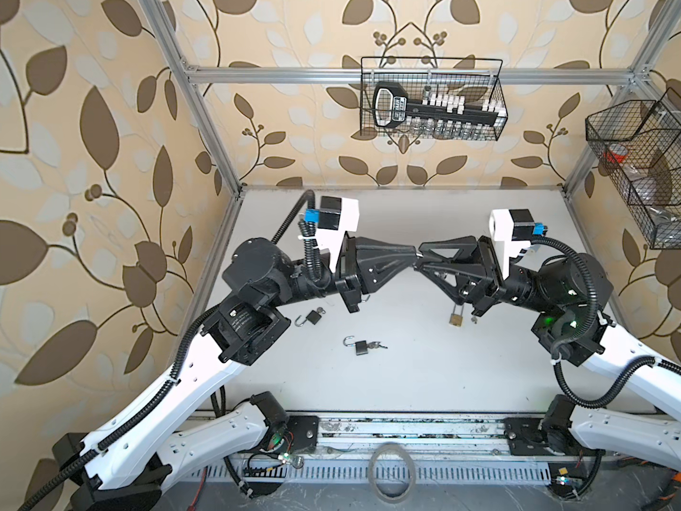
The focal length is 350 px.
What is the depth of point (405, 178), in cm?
124.0
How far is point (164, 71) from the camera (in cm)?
88.8
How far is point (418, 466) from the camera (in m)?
0.719
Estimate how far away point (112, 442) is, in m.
0.389
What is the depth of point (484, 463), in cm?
72.1
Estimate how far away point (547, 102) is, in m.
1.018
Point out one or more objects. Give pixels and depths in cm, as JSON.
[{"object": "black tool rack in basket", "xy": [391, 108], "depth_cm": 86.6}, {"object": "red cap in basket", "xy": [616, 153], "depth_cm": 89.0}, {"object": "tape roll ring", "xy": [399, 448], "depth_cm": 75.2}, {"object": "black padlock", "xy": [314, 316], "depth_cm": 93.4}]
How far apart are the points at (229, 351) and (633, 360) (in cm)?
51.0
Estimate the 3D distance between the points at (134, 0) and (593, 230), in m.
1.413
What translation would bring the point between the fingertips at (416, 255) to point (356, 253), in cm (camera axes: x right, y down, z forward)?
-8.0, -0.5, -1.8
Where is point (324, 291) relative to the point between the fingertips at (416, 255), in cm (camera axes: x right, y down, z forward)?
-12.2, 4.6, -1.1
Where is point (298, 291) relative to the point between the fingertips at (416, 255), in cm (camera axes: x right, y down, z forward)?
-15.6, 4.5, -1.4
